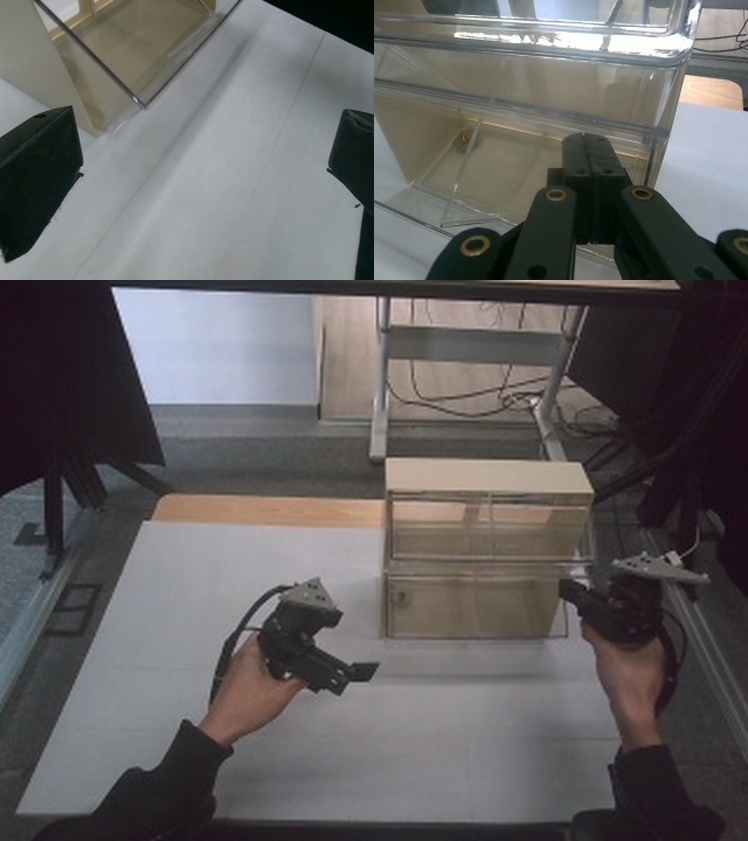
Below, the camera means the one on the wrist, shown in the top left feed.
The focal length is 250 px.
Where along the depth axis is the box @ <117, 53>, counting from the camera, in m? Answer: 0.296 m.
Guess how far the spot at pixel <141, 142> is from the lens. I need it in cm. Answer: 24.6 cm.
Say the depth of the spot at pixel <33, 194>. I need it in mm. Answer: 67 mm.
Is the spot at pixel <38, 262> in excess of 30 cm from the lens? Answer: No.
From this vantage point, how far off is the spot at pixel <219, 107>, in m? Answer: 0.288 m.
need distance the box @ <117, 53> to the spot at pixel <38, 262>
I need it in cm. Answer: 22.3 cm.
